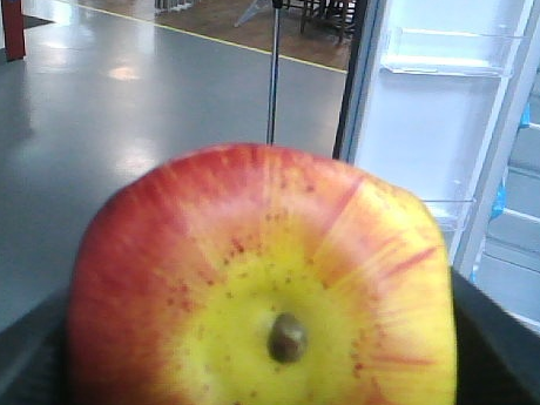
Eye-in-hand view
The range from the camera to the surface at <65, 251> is 2.29 metres.
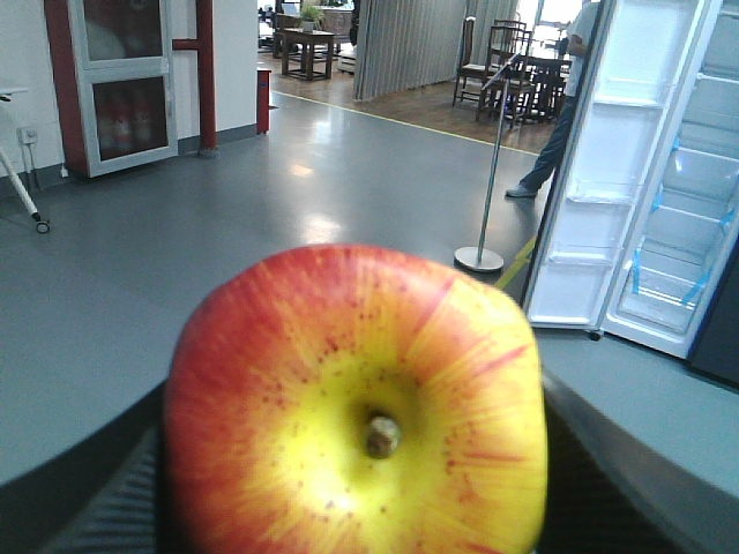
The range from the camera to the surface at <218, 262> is 2.90 metres.
